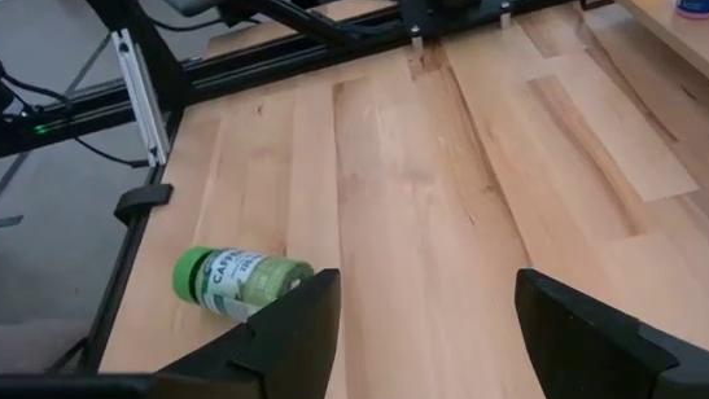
> how far is the hand from the green medicine bottle at pixel (x=231, y=280) at the finger tips
About 0.211 m.
